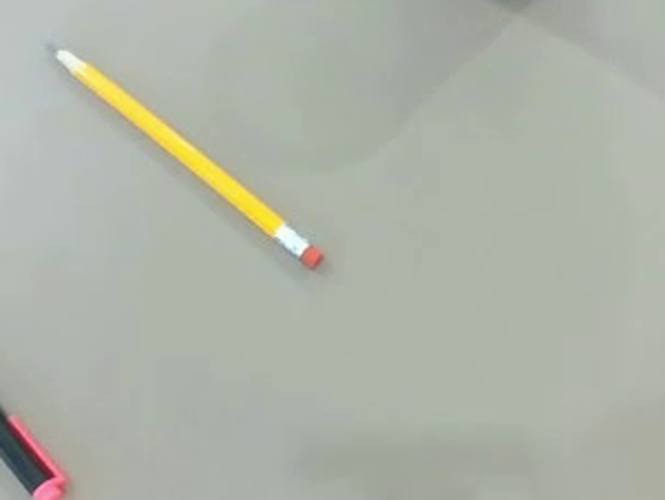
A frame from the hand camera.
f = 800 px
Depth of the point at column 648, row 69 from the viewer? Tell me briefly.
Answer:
The point at column 648, row 69 sits about 304mm away.
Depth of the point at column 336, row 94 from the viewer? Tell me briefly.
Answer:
Roughly 314mm from the viewpoint.
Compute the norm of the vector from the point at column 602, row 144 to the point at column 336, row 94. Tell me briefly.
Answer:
Around 105mm, point to point.
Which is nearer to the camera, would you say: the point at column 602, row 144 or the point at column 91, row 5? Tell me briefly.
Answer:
The point at column 602, row 144, by the look of it.
